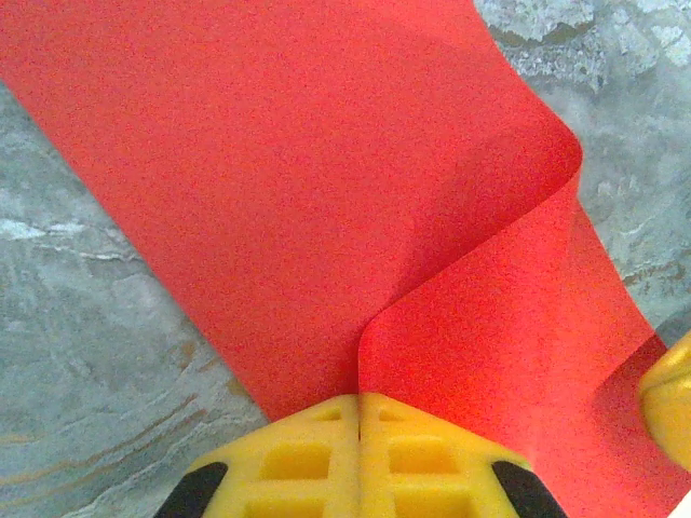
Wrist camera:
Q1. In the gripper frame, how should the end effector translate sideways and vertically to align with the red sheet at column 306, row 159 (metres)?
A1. Left by 0.011 m and up by 0.052 m.

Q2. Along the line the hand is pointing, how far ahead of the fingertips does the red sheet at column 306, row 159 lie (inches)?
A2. 0.9 in.

